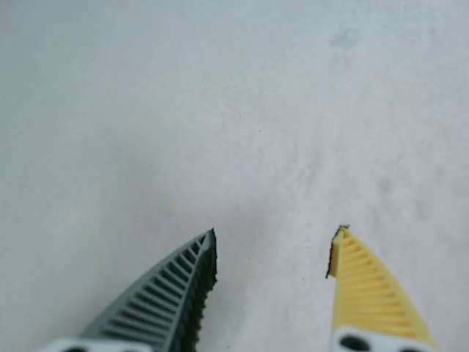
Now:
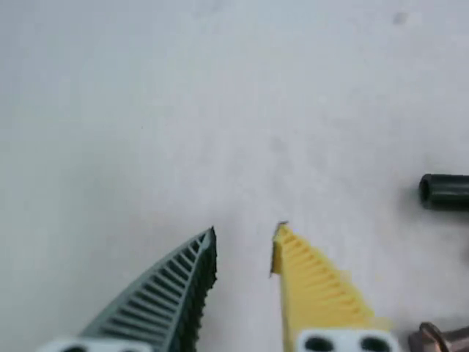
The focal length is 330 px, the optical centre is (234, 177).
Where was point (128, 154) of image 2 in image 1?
[240, 152]
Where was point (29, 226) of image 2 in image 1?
[142, 191]
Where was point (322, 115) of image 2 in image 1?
[436, 167]
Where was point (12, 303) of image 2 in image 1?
[114, 254]
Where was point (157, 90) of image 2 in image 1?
[277, 101]
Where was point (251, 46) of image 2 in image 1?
[376, 82]
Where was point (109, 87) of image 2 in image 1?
[234, 87]
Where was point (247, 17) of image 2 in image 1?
[376, 54]
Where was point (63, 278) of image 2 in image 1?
[162, 246]
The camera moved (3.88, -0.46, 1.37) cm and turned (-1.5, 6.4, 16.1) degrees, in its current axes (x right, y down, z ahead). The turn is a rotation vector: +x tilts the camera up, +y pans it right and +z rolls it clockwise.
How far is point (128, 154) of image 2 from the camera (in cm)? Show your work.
Same point in image 1: (240, 152)
Lens distortion: small
Without the rotation = (240, 152) rotated by (1.5, -6.4, -16.1) degrees = (195, 148)
Shift in x = 195 − 128 = 67 px
Pixels from centre = 195 − 234 = -39 px
Depth = (focal length × move right − pixels from centre × move ahead) ÷ shift = (330 × 3.88 − (-39) × 1.37) ÷ 67 = (1280.4 − (-53.43)) ÷ 67 = 1333.83 ÷ 67 = 19.9 cm
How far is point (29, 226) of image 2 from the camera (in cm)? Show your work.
Same point in image 1: (142, 191)
Lens distortion: small
Without the rotation = (142, 191) rotated by (1.5, -6.4, -16.1) degrees = (108, 214)
Shift in x = 108 − 29 = 79 px
Pixels from centre = 108 − 234 = -126 px
Depth = (focal length × move right − pixels from centre × move ahead) ÷ shift = (330 × 3.88 − (-126) × 1.37) ÷ 79 = (1280.4 − (-172.62)) ÷ 79 = 1453.02 ÷ 79 = 18.4 cm
